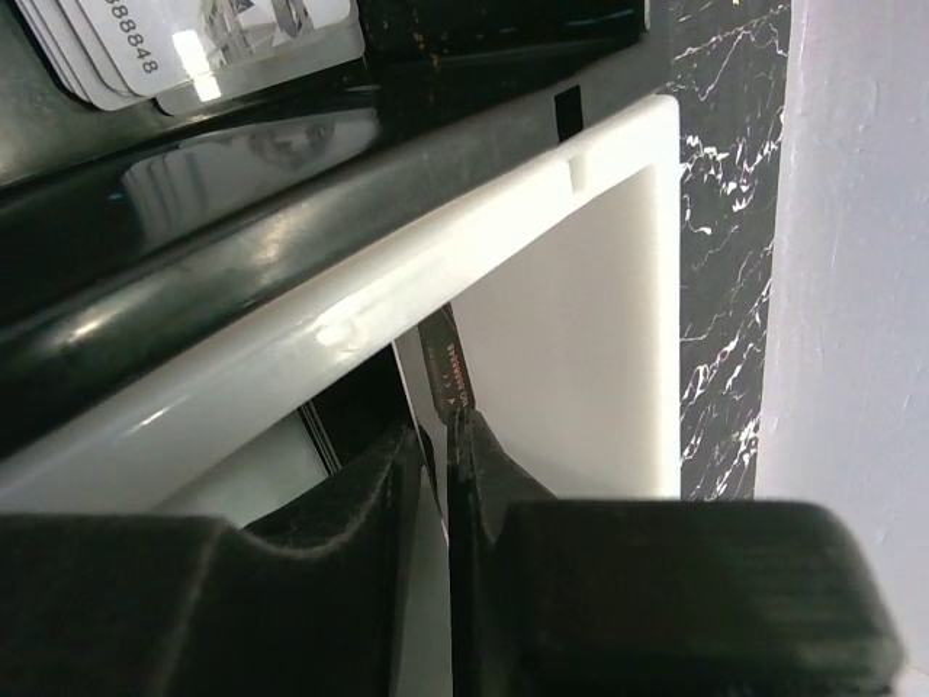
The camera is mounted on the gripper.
What's the distance between the gripper's fingertips and the white rectangular tray at pixel (611, 289)?
Options: 5.6 cm | 9.6 cm | 16.4 cm
5.6 cm
